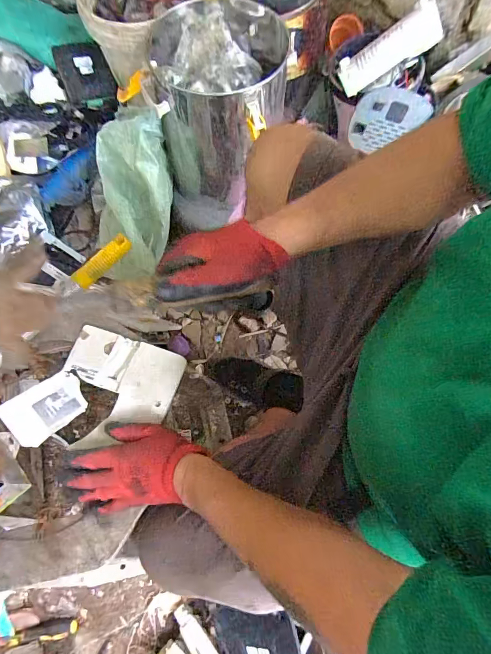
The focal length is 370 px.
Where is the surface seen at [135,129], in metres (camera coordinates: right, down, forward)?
(-0.232, -0.402, 0.813)

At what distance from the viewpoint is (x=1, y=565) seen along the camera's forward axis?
430mm

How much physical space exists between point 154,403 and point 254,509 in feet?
0.714

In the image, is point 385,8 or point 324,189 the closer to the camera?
point 324,189

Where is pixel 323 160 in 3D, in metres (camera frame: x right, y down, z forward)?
(0.098, -0.204, 0.493)

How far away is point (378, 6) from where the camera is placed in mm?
1082

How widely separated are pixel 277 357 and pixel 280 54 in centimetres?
73.0

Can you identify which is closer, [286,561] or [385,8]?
[286,561]

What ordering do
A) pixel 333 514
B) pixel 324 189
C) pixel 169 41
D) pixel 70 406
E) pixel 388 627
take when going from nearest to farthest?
pixel 388 627, pixel 333 514, pixel 324 189, pixel 70 406, pixel 169 41

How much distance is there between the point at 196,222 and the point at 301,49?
1.651ft

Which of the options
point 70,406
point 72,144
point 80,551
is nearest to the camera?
point 80,551

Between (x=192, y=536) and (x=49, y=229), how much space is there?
3.047 ft

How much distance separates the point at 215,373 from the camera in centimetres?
87.0

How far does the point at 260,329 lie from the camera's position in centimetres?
95.9

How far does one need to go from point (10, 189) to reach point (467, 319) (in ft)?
3.513

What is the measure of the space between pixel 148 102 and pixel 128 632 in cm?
108.2

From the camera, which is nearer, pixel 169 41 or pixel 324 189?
pixel 324 189

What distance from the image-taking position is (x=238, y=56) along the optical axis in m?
0.821

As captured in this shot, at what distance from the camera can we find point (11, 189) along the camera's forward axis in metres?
0.970

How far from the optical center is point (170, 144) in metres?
0.871

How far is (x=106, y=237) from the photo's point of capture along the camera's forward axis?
2.959ft

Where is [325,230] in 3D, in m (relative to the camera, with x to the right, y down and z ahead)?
(0.082, -0.094, 0.392)

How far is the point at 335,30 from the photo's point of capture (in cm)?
108.5
